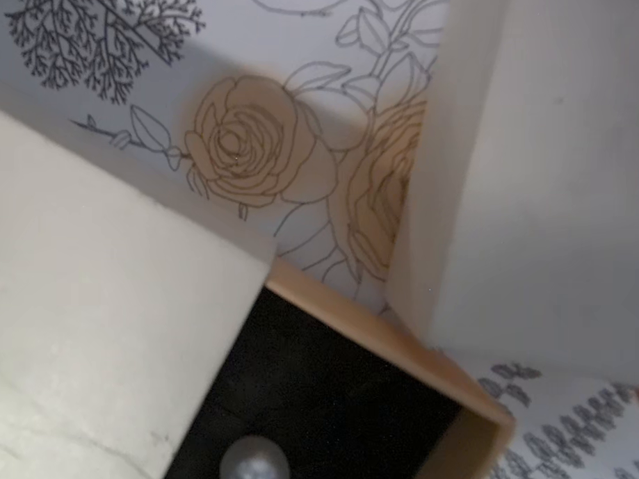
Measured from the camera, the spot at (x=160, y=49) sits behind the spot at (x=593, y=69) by 2.9 cm.
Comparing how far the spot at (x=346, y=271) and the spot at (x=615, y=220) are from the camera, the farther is the spot at (x=346, y=271).
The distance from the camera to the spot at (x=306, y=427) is 9.2 cm.
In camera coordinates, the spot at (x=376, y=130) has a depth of 10.8 cm.
